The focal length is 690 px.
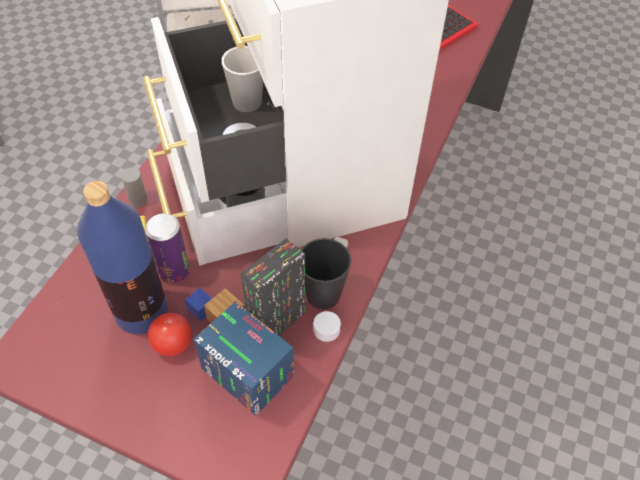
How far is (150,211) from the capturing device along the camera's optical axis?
1273 mm

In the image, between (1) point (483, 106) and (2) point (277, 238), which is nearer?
(2) point (277, 238)

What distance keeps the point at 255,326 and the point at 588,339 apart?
1.430m

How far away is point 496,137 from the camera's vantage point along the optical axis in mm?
2607

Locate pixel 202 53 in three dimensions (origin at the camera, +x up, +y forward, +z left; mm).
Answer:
(312, 1162, 197)

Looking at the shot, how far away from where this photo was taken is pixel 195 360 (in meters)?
1.099

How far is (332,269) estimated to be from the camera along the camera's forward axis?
116.2cm

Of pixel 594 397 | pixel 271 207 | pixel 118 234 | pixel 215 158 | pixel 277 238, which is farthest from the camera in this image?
pixel 594 397

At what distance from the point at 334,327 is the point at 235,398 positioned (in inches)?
7.50

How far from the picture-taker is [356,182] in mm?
1139

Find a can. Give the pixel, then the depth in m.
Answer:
(168, 248), 1.095 m

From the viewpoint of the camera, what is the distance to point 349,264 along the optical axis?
108.7 cm

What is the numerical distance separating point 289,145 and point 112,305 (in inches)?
14.40

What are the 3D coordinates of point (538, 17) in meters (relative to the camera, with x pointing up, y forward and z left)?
(0.975, 3.042, -0.958)

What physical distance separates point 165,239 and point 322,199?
26.2 centimetres

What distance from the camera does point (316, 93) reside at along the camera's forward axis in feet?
3.123

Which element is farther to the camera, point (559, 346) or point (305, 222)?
point (559, 346)

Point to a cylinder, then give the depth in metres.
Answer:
(134, 187), 1.233 metres

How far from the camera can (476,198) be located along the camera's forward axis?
2430 millimetres
